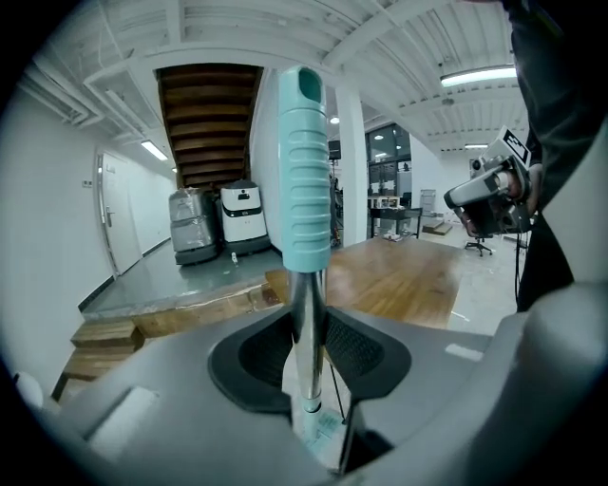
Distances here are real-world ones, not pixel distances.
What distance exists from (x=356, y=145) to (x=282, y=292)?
181.3cm

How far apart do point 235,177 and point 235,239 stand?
4.921 ft

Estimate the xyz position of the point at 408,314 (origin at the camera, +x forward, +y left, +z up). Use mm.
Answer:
(303, -265, -200)

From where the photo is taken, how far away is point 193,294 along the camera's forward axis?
1090 millimetres

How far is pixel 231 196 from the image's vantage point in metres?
1.760

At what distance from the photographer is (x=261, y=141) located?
1.821 m

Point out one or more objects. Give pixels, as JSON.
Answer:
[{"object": "mop", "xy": [305, 170]}]

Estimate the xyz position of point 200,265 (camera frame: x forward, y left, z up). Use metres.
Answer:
(1.713, 1.472, -0.374)

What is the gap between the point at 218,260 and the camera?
184.7 cm

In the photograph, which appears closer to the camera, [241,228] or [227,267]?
[227,267]

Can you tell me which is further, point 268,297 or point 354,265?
point 268,297

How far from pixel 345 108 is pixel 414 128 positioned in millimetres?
2391

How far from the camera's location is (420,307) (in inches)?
12.46

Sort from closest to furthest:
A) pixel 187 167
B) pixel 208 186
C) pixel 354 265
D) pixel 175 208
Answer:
pixel 354 265 → pixel 175 208 → pixel 187 167 → pixel 208 186

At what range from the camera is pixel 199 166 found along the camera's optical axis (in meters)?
2.047

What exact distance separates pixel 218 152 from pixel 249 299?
2.403 metres

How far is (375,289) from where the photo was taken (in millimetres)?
428

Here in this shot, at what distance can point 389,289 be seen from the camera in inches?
16.36
